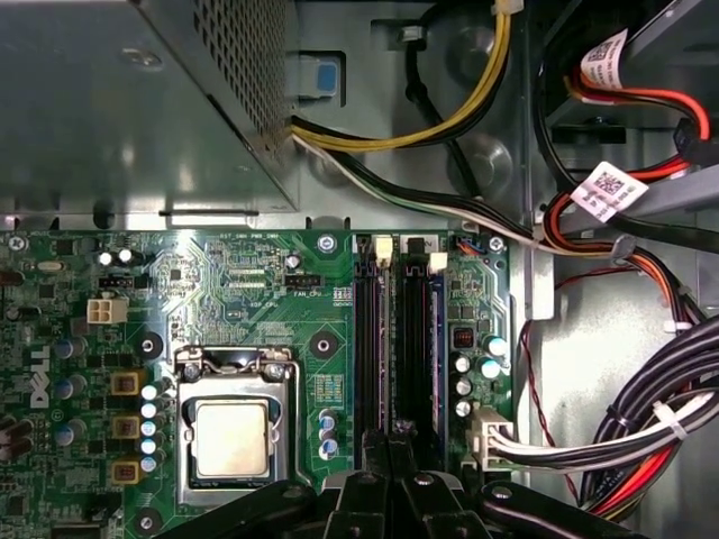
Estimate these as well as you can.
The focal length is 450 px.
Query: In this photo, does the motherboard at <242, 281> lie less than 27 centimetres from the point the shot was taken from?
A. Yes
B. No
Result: A
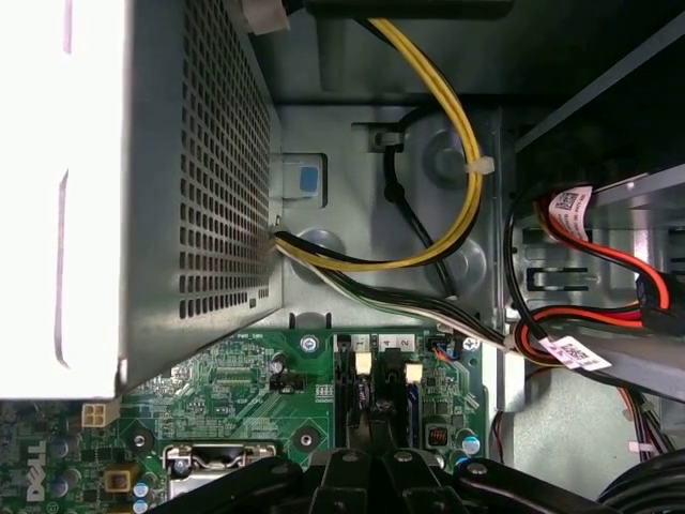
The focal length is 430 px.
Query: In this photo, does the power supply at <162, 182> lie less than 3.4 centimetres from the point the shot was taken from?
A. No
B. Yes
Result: A
